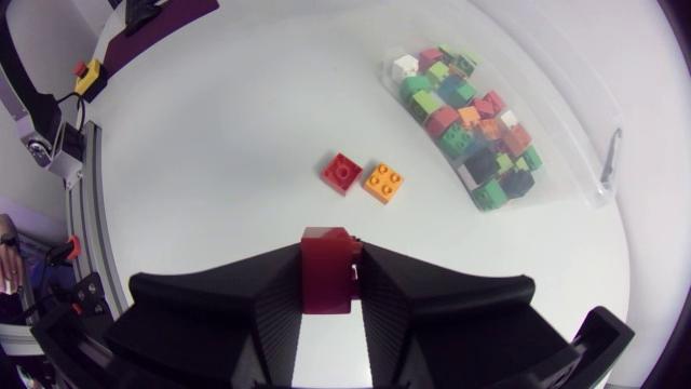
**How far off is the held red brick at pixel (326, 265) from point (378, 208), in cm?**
Looks like 18.2 cm.

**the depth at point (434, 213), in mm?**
263 mm from the camera.

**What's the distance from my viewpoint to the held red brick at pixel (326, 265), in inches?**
Its depth is about 3.5 in.

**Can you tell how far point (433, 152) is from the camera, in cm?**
Approximately 28.6 cm.

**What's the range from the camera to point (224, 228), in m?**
Maybe 0.252 m.

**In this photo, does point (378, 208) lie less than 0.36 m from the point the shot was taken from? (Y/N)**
Y

